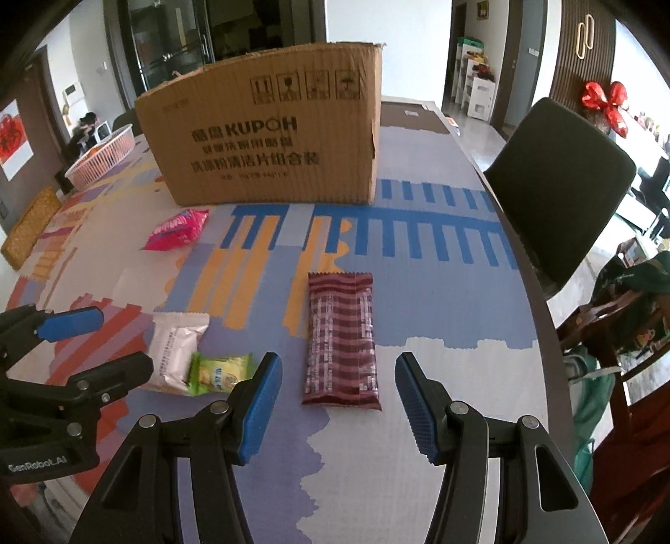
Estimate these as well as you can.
1. If this photo were rotated 180 degrees, which side of the long dark red striped packet at (341, 339) would the pink packet at (178, 230) be on: left or right?
right
2. Suppose an object were set at the exact midpoint of the long dark red striped packet at (341, 339) and the white packet at (173, 347). Would it show up left of the long dark red striped packet at (341, 339) in the image?
yes
